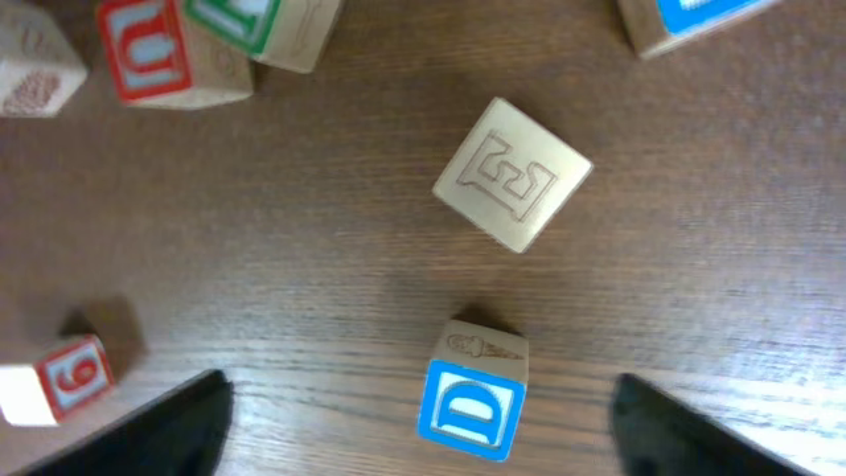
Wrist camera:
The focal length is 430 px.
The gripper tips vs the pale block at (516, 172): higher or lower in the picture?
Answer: The gripper tips are lower in the picture.
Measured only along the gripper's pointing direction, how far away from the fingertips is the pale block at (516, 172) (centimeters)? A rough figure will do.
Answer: Still 4 cm.
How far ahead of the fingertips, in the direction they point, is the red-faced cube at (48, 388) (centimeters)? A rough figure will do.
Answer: Approximately 7 cm.
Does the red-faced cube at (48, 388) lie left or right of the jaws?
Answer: Left, no doubt.
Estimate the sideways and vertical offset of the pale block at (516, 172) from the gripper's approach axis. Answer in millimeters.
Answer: In gripper coordinates, pointing the fingers straight at the pale block at (516, 172) calls for a shift of 25 mm to the right and 40 mm up.
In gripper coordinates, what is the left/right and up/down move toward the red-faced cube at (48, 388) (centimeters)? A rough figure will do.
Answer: You'd move 16 cm to the left and 7 cm down.
